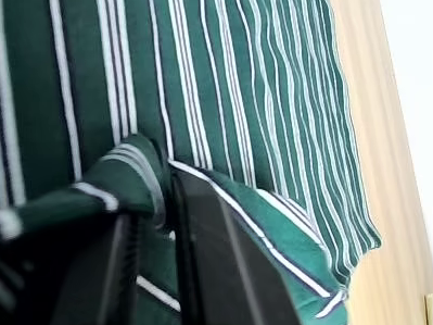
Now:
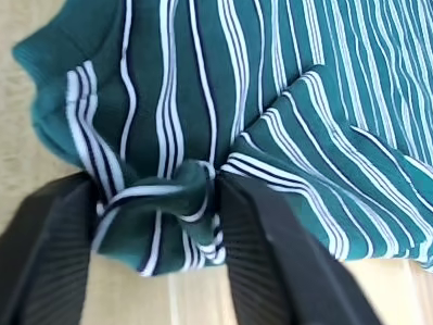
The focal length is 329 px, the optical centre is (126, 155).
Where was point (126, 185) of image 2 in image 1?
moved
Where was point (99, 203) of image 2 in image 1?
moved
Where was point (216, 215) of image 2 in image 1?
on the gripper
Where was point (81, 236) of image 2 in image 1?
on the gripper
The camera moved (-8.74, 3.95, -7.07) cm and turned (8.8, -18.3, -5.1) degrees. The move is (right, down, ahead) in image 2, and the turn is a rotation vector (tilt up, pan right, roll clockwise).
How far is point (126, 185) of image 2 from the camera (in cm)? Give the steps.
Same point in image 1: it moved, so can't triangulate
Estimated depth ≈ 8.8 cm
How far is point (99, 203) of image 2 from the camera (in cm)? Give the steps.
Same point in image 1: it moved, so can't triangulate
Estimated depth ≈ 8.7 cm
